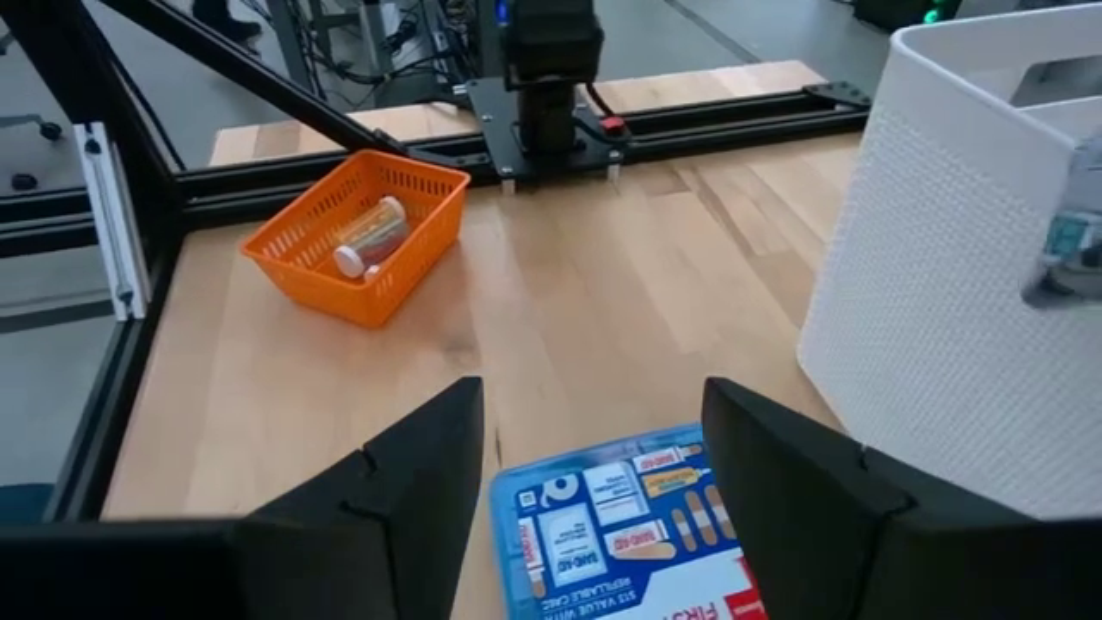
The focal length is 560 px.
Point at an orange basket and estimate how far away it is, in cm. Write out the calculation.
Pixel: (293, 243)
Endpoints: (298, 301), (420, 162)
Size in pixels = √((420 - 298)² + (301 - 162)²) = 185 px
Physical size ≈ 15.5 cm
Depth = focal length · physical size / size in pixels = 560 · 15.5 / 185 = 46.9 cm
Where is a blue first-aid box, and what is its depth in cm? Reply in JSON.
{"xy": [613, 533], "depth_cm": 27.3}
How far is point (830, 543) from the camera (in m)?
0.068
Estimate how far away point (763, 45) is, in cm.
279.5
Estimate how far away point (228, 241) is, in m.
0.497
